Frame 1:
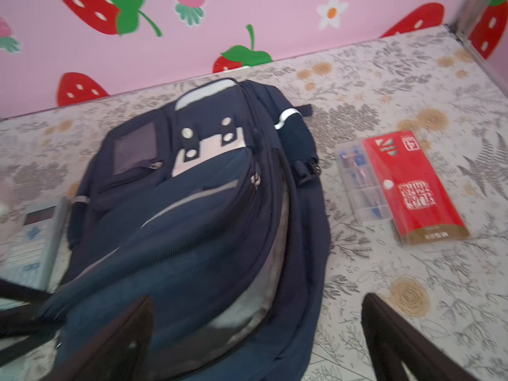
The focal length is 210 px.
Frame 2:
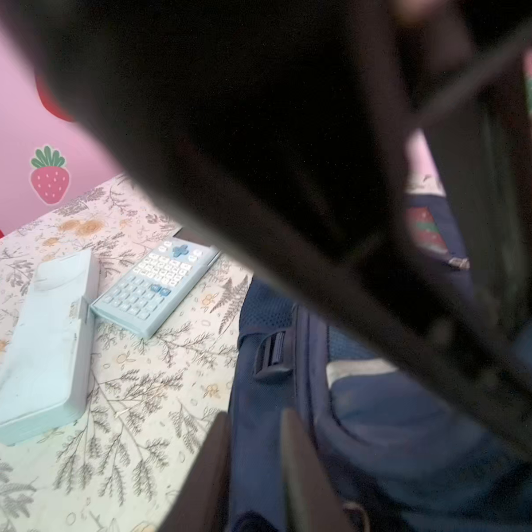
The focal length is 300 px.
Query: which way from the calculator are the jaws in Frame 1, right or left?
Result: Right
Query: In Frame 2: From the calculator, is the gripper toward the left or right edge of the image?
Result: Right
